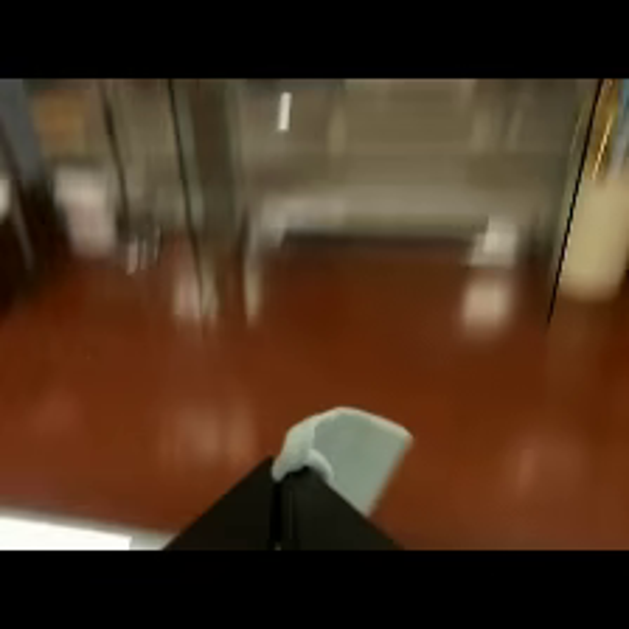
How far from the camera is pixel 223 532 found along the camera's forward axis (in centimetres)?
13.9
